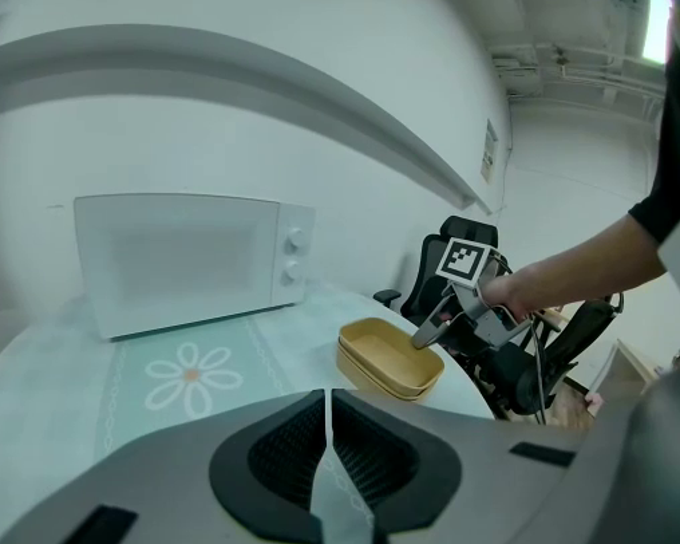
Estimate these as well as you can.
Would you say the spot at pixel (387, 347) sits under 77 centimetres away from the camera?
yes
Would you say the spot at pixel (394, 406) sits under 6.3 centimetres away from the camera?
no
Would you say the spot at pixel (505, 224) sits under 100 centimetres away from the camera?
no
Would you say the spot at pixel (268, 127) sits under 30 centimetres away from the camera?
no
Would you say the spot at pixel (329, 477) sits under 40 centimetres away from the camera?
yes
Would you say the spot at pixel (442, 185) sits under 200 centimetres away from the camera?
yes
